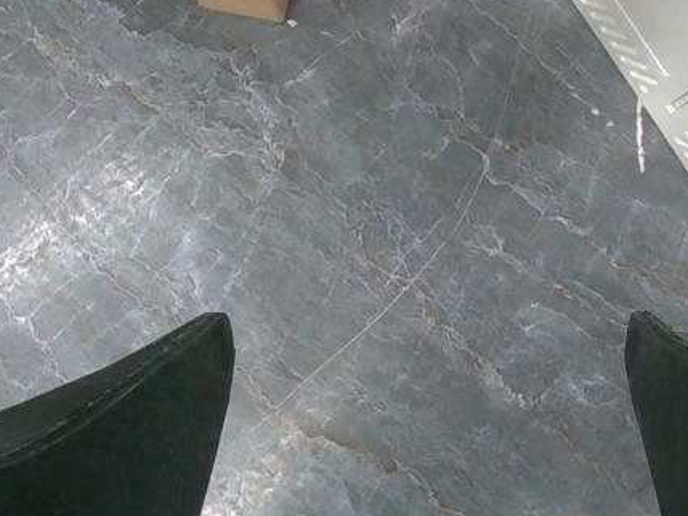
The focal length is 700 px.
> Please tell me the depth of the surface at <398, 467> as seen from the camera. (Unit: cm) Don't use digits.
Twenty-four centimetres.
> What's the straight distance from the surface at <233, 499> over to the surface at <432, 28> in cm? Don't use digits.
Eighteen centimetres.
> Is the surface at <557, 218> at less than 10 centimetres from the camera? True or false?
False.
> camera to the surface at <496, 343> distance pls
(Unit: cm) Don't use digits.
Twenty-four centimetres.
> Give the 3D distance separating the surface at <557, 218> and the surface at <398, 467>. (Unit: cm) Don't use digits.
Eleven centimetres.
